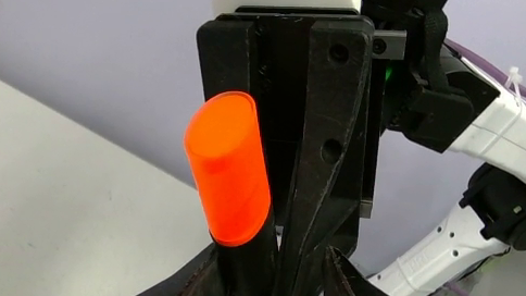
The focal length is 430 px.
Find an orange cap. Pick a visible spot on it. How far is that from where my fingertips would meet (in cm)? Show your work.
Where the fingertips would meet: pixel (275, 255), depth: about 14.9 cm
Orange cap: pixel (223, 145), depth: about 10.1 cm
Forward = object depth - fingertip depth = 10.1 - 14.9 = -4.8 cm
Right of the fingertips: about -1.1 cm
Down from the fingertips: about -3.2 cm
Total distance = sqrt(forward^2 + right^2 + down^2) = sqrt((-4.8)^2 + (-1.1)^2 + (-3.2)^2) = 5.9 cm
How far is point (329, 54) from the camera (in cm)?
14.6
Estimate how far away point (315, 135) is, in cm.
15.3
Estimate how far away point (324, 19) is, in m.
0.155
